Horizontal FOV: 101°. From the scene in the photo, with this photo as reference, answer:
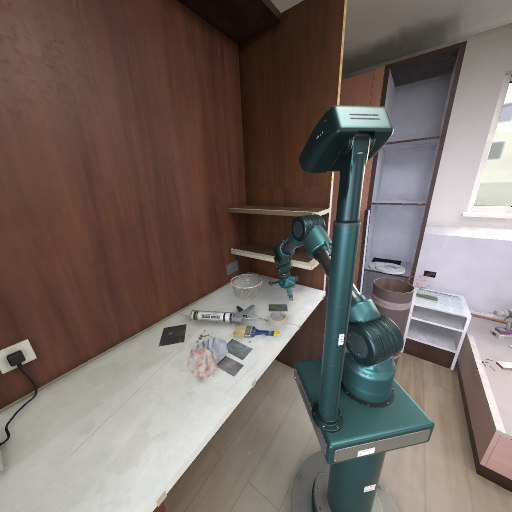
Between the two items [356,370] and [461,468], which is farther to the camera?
[461,468]

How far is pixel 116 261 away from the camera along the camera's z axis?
0.935m

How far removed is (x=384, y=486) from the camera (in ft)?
3.356

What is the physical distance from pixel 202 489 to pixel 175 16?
7.515 feet

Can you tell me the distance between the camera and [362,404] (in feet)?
2.119

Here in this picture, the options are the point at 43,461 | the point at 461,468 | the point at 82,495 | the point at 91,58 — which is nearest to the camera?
the point at 82,495

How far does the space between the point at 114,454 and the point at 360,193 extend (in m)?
0.914

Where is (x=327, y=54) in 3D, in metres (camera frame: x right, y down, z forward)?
(0.353, -0.994, 1.040)

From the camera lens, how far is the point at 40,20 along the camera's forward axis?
2.139 feet

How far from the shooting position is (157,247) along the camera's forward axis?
1.079m

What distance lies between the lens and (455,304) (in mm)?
1660

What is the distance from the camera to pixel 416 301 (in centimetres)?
172.1

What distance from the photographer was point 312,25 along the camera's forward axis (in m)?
1.042

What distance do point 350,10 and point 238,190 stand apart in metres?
1.356

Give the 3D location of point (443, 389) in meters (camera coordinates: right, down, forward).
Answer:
(1.356, 0.966, 1.525)

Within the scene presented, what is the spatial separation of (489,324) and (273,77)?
2368mm

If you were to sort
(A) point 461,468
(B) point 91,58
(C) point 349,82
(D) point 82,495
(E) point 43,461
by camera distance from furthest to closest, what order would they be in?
(C) point 349,82 > (A) point 461,468 > (B) point 91,58 > (E) point 43,461 > (D) point 82,495

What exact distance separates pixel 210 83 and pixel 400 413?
167.1 centimetres

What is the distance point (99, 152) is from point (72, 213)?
0.259 m

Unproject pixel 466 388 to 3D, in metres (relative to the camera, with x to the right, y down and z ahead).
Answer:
(1.379, 0.868, 1.381)

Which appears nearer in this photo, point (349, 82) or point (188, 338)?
point (188, 338)

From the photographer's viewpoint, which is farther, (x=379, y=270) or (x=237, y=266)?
(x=379, y=270)

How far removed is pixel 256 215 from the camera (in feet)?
5.145
